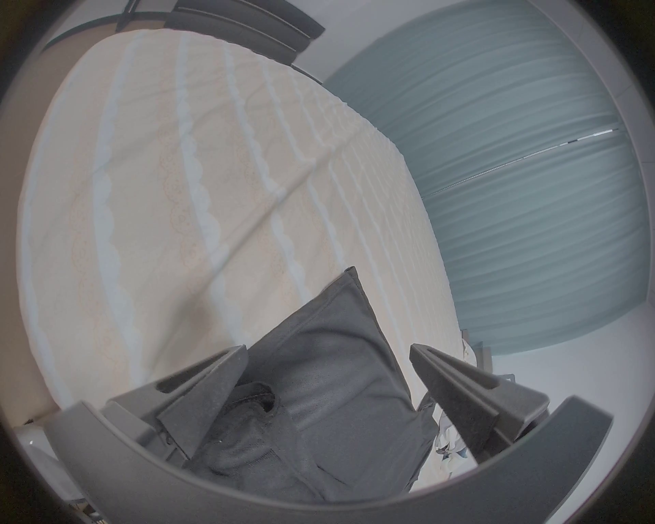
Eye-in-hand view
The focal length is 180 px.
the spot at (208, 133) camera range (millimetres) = 132
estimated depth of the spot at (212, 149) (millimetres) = 134
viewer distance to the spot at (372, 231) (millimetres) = 331
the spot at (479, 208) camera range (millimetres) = 1061
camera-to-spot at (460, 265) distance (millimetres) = 1276
